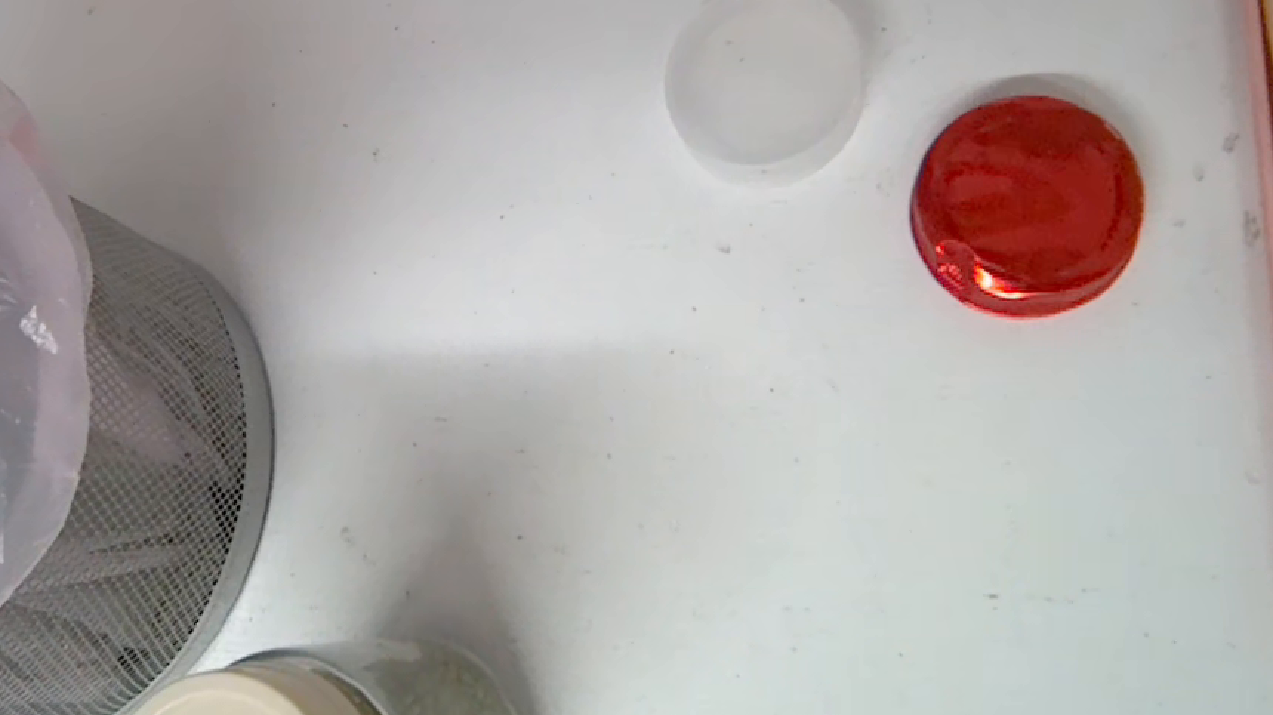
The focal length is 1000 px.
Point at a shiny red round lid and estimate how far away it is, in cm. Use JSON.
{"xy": [1032, 206], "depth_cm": 30.2}
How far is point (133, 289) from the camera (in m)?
0.344
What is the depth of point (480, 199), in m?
0.386
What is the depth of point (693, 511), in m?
0.326
